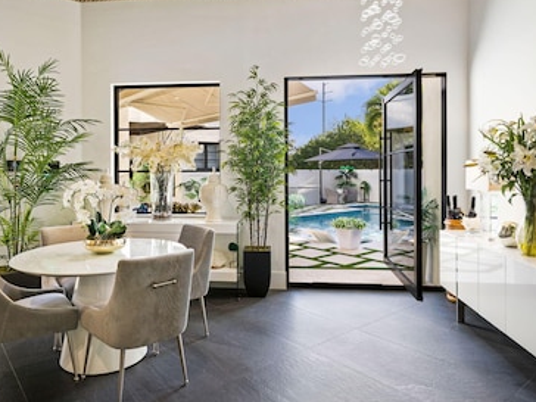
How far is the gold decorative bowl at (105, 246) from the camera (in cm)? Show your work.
Edges: (85, 247), (124, 244)
Actual size ~ 26.5 cm
Size in the image = sqrt((124 - 85)**2 + (247 - 244)**2) = 39 px
Focal length ~ 430 px
Distance from the camera = focal length * actual size / size in the image = 430 * 26.5 / 39 = 292.2 cm
